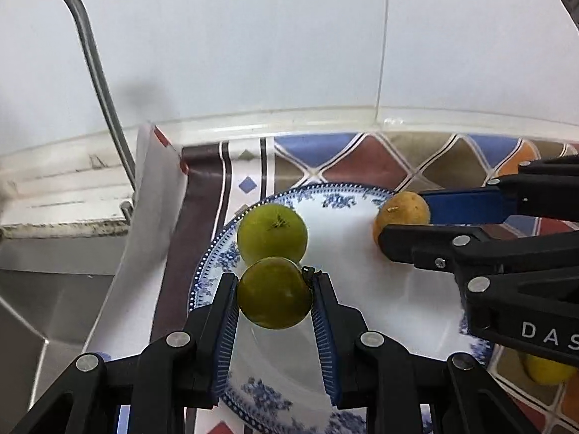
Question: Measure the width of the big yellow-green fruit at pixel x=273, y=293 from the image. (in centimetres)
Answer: Roughly 2.5 centimetres

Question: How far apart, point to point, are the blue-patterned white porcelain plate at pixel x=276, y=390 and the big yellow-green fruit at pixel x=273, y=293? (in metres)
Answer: Roughly 0.093 metres

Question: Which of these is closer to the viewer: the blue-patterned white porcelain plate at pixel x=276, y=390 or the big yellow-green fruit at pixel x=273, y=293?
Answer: The big yellow-green fruit

